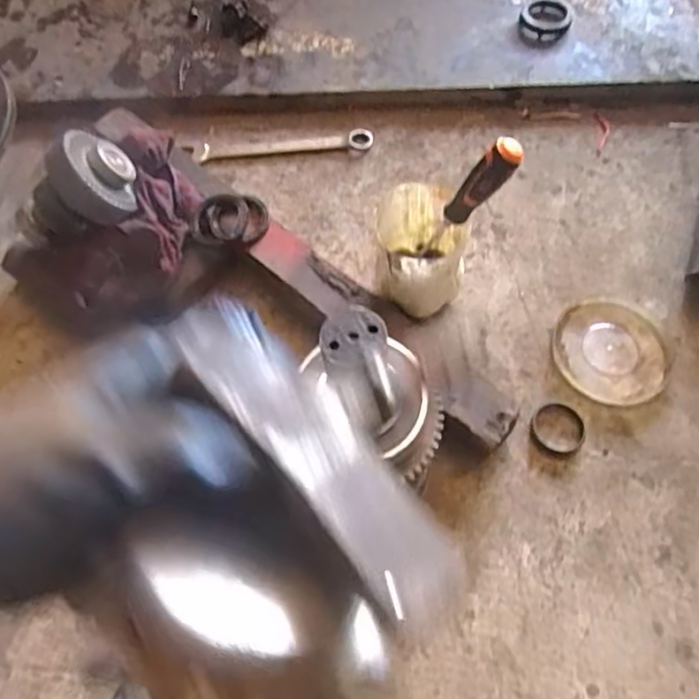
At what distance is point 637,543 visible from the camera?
0.597 metres

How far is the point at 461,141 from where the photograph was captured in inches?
31.61

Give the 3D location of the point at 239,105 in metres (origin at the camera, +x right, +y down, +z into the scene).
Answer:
(-0.151, -0.336, 0.829)

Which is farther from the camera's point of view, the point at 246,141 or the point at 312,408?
the point at 246,141

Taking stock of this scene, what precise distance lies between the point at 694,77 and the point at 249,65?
0.595m

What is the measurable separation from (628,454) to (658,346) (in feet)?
0.384

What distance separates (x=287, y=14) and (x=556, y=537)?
30.46 inches

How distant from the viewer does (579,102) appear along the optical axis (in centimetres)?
80.8

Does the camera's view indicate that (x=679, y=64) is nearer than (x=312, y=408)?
No

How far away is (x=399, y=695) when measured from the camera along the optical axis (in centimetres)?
55.6

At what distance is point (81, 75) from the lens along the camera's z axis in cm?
84.9

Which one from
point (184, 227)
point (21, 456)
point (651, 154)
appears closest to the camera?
point (21, 456)

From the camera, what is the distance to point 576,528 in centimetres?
60.4

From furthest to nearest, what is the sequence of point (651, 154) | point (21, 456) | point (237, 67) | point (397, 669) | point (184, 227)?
1. point (237, 67)
2. point (651, 154)
3. point (184, 227)
4. point (397, 669)
5. point (21, 456)

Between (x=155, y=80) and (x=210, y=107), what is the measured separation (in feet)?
0.322

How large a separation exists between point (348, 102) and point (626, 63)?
37.0 cm

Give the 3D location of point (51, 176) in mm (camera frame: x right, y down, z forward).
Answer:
(-308, -179, 627)

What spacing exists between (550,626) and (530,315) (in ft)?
0.963

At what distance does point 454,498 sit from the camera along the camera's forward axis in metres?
0.619

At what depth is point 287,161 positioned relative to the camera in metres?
0.821

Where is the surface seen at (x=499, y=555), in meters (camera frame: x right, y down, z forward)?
(0.132, 0.178, 0.601)

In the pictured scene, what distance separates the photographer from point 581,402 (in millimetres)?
649
